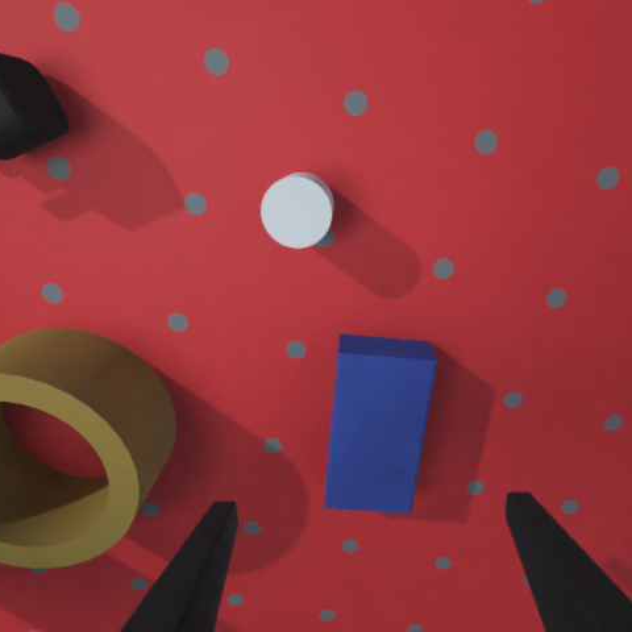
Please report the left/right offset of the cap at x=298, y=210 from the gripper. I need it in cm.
2.5 centimeters left

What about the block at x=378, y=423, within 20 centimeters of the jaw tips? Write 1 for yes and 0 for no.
1

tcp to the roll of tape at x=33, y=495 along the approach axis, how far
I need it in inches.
4.0 inches

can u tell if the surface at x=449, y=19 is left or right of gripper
Right

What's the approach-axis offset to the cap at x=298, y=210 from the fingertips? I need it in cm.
9.1 centimeters

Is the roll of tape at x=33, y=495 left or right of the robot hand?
Left

